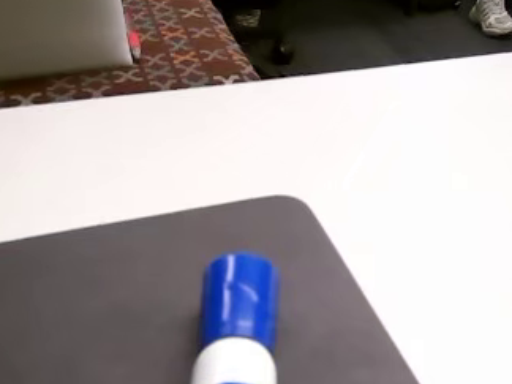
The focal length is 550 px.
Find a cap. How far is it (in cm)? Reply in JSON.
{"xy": [242, 282], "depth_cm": 11.6}
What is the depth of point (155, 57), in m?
0.547
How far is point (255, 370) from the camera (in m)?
0.101
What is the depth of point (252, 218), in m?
0.158
